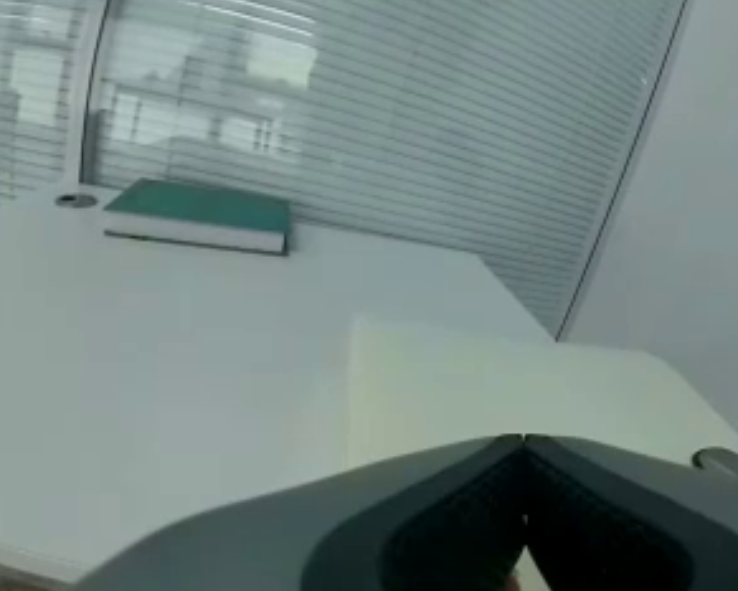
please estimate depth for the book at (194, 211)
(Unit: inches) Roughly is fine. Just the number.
23
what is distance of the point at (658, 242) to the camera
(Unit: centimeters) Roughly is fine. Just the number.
76
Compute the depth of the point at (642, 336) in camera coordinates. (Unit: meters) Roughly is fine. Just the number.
0.84
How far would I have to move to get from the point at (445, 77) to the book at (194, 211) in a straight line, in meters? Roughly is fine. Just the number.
0.47
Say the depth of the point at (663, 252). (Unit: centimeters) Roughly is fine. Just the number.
77
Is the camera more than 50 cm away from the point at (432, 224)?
Yes
